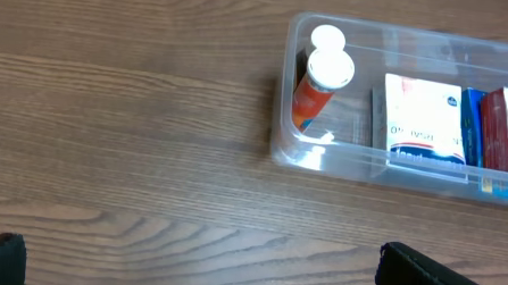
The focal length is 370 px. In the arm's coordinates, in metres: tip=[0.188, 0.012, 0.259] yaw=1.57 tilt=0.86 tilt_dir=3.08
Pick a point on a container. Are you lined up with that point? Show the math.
Container: pixel (442, 57)
Going straight down, the gripper lands at: (180, 273)
Gap right in the image: about 0.252 m
Gap up in the image: about 0.196 m
Image right, in the arm's axes = (cos(yaw), sin(yaw)) = (cos(1.57), sin(1.57)) = (0.001, 1.000)
Image up, in the arm's axes = (-sin(yaw), cos(yaw)) = (-1.000, 0.001)
Move = gap right * image right + gap up * image up = 0.252 * (0.001, 1.000) + 0.196 * (-1.000, 0.001) = (-0.196, 0.252) m
Goal = tip + move = (0.188, 0.012) + (-0.196, 0.252) = (-0.008, 0.264) m
Distance to move = sqrt((-0.196)^2 + 0.252^2) = 0.319 m
Lined up (within 0.02 m)? 0.319 >= 0.02, so no
